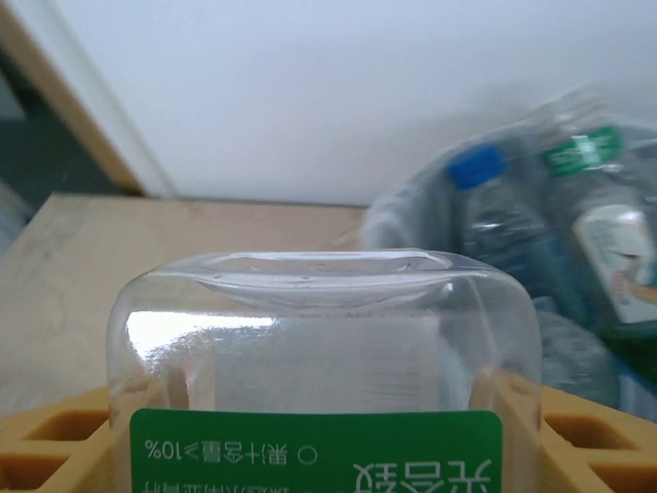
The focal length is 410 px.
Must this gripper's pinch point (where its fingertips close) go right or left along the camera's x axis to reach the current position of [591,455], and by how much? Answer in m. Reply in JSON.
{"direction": "right", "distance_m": 0.038}

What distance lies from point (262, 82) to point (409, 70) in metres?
0.180

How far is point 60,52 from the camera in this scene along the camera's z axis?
0.531 m

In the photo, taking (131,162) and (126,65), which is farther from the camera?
(131,162)

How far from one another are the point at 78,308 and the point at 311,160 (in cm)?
40.8

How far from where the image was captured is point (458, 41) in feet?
1.326

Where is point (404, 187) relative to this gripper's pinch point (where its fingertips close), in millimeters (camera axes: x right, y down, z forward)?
(52, -72, 177)

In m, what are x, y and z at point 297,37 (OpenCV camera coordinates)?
(-0.032, -0.226, 0.440)

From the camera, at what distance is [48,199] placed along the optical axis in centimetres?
76.3

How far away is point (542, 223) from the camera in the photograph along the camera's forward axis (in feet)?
0.817

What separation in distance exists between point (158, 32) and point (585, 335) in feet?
1.712

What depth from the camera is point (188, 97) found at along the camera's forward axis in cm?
54.7

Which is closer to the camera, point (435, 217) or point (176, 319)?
point (176, 319)

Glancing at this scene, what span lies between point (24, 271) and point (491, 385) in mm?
793

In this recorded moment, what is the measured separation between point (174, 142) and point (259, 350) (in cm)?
63.5

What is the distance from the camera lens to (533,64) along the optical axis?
0.405 metres

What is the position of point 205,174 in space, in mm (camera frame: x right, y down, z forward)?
(-201, -117, 675)

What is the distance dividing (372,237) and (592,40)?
12.29 inches

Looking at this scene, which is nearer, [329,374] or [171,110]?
[329,374]

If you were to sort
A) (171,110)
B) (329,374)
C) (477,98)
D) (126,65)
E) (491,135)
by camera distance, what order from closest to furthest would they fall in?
(329,374)
(491,135)
(477,98)
(126,65)
(171,110)

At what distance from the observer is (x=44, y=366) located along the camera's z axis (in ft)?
1.788

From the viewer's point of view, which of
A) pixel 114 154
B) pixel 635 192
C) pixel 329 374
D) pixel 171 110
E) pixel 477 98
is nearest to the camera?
pixel 329 374

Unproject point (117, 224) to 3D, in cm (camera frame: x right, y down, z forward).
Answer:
(-35.8, -3.4, 69.0)

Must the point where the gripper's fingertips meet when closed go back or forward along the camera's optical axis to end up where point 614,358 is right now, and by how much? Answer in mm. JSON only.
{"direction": "forward", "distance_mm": 129}

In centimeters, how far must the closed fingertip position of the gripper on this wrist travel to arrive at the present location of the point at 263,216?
56.4

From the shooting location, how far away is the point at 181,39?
1.562 ft

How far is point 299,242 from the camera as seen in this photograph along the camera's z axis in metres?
0.598
